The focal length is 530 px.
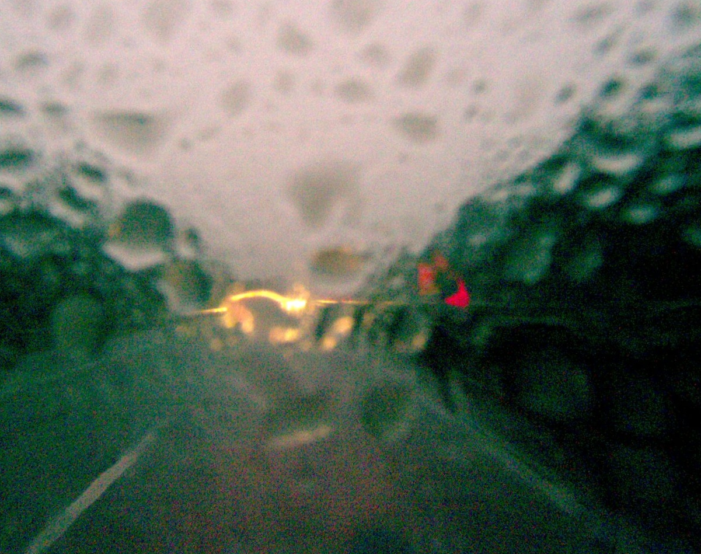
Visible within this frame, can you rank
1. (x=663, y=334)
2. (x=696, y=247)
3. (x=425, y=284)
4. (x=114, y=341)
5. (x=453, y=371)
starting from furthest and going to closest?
(x=425, y=284), (x=696, y=247), (x=114, y=341), (x=453, y=371), (x=663, y=334)

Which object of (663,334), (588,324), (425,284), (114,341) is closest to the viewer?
(663,334)

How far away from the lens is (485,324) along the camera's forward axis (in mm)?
11672

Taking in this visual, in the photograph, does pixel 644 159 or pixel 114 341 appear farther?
pixel 644 159

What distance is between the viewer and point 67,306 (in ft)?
143

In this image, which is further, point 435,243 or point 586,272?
point 435,243

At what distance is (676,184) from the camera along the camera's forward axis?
154 feet

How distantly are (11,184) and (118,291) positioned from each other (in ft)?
145

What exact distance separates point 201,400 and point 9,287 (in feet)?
112

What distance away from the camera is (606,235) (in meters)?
64.5

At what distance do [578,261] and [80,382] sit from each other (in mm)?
62193

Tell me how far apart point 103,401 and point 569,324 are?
753 cm

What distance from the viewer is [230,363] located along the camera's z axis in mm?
10773

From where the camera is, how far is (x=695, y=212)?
4587 centimetres

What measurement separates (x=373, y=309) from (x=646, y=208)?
27805 millimetres

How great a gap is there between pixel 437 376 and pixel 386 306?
14492 mm

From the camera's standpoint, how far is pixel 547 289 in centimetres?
7365

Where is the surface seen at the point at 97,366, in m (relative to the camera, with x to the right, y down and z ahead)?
(-7.07, 2.48, 13.96)

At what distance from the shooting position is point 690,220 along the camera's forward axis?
1780 inches

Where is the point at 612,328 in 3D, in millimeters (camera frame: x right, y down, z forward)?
(3154, 658, 6875)

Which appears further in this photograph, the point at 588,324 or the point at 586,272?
the point at 586,272

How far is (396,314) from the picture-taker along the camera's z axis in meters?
22.7

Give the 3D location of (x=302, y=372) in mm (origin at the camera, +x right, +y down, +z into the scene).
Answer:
(-849, 1629, 8933)
